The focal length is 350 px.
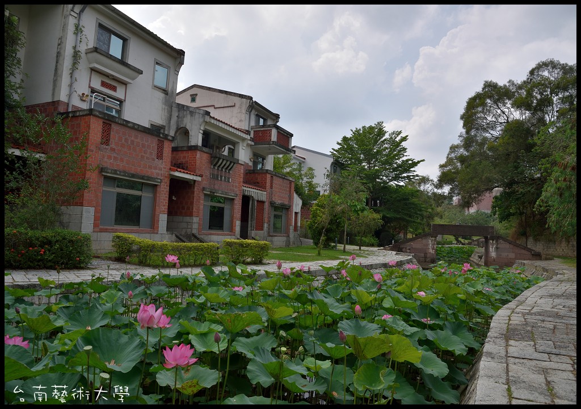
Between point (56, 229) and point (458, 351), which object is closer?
point (458, 351)

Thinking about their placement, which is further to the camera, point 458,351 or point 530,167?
point 530,167

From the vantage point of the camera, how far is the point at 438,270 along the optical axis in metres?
6.34

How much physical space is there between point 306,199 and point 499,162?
14.3m

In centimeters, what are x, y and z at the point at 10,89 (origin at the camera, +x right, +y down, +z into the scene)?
(-825, -339, 1038)

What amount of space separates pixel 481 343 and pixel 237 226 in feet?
44.6

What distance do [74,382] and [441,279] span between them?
458 centimetres

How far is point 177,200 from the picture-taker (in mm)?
14641

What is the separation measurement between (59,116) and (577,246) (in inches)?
491

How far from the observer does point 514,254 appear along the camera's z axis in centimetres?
2184

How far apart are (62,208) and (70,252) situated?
11.8 feet

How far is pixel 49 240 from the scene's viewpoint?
274 inches

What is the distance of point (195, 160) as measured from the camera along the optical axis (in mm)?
14461

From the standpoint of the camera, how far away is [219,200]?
52.1 ft

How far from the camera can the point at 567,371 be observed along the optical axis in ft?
7.15

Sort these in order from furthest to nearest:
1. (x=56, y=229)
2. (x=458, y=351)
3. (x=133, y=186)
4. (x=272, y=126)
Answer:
(x=272, y=126)
(x=133, y=186)
(x=56, y=229)
(x=458, y=351)

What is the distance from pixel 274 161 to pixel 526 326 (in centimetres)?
2565

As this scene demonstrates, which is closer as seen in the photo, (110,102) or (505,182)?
(110,102)

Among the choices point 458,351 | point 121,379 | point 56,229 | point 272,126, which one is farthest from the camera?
point 272,126

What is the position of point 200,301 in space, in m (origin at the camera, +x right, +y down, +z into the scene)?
(-0.78, 0.84, 3.03)

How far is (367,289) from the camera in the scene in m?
3.77

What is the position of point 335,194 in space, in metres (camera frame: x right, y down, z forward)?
(2.40, -0.53, 18.94)

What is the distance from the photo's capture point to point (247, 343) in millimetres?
2096
